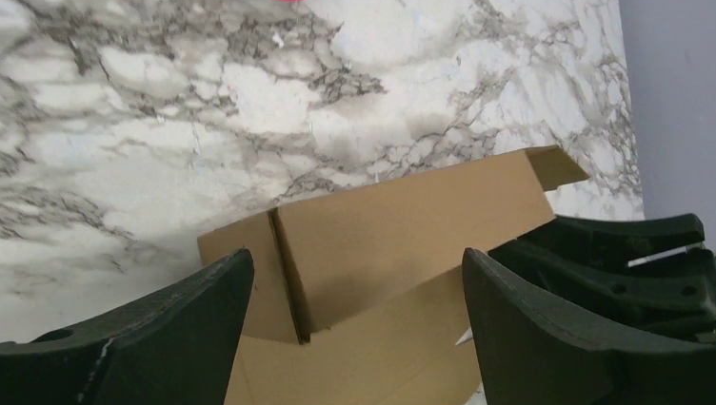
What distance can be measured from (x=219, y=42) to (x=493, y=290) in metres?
0.208

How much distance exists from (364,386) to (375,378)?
11mm

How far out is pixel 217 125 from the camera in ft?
0.767

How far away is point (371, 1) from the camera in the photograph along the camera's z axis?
1.036 ft

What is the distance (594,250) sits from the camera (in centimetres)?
27.2

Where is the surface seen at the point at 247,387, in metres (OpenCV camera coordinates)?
(-0.061, 0.102, 0.227)

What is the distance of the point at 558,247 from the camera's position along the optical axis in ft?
0.929

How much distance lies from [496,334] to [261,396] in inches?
6.71

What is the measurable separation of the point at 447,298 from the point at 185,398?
10.49 inches

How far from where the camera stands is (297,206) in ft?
0.498

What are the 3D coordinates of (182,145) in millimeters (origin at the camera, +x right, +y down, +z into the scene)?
(-92, -30, 221)

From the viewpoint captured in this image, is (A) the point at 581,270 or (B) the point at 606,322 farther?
(A) the point at 581,270

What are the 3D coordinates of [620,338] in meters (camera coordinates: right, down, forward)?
(0.044, 0.023, 0.067)

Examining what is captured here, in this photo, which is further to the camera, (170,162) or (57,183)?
(170,162)

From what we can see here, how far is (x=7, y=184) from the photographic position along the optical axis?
0.177 m

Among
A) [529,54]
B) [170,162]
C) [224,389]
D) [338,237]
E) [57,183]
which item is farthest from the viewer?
[529,54]

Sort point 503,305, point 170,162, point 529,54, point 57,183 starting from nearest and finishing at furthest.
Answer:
point 503,305 < point 57,183 < point 170,162 < point 529,54

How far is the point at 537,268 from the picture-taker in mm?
254

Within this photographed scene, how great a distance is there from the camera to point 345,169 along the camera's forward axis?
0.937 feet

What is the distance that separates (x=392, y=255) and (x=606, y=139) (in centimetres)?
54.2

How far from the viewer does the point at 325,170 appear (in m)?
0.275

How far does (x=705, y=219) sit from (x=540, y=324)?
73.4 centimetres

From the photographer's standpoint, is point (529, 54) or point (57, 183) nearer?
point (57, 183)
